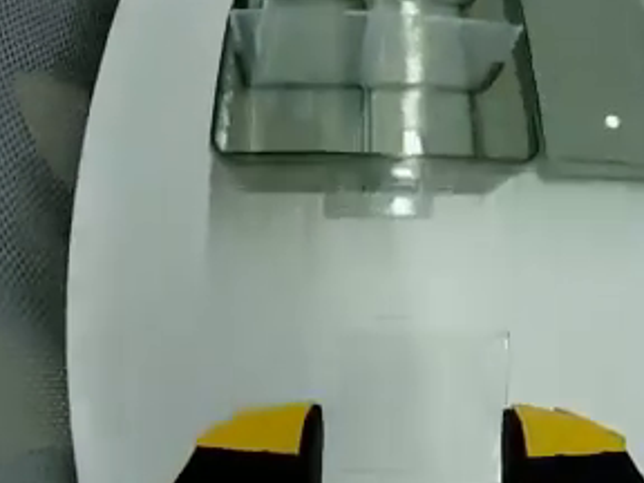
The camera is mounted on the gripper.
d(the box seen at (370, 57), the point at (244, 3)) (inches)	2.3
distance between the point at (63, 135) and the point at (361, 273) (inches)	6.4
viewer distance to the box seen at (370, 57) (inches)	7.6
